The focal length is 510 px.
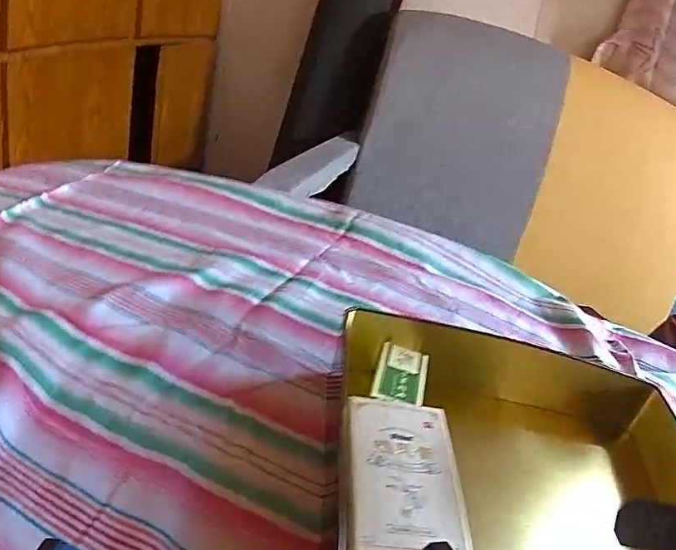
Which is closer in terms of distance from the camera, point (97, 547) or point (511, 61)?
point (97, 547)

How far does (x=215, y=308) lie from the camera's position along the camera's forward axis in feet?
1.297

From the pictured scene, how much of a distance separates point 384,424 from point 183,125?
1.200m

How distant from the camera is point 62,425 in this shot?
254 millimetres

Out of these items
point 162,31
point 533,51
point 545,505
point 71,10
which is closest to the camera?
point 545,505

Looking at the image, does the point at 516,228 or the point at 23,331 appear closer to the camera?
the point at 23,331

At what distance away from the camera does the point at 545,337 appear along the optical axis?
0.490 m

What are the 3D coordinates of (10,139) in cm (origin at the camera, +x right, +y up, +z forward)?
(-54.0, 27.2, 73.7)

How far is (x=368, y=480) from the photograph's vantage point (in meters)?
0.208

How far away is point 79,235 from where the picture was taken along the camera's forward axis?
1.523ft

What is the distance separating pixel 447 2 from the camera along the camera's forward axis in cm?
114.6

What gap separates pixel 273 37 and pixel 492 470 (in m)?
1.304

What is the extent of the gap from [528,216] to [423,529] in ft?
3.046

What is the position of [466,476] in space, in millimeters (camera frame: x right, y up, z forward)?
(84, -121, 296)

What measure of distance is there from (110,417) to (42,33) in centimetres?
78.6

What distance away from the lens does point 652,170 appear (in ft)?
3.038

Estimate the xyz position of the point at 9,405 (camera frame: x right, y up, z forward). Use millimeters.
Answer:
(-192, -69, 247)

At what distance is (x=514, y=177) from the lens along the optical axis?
100.7cm

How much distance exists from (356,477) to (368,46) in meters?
1.091

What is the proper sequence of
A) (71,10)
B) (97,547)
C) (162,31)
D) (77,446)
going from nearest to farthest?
(97,547) → (77,446) → (71,10) → (162,31)

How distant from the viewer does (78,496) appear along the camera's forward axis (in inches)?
8.49

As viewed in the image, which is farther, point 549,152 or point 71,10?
point 549,152

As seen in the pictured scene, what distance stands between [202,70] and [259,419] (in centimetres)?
122.3
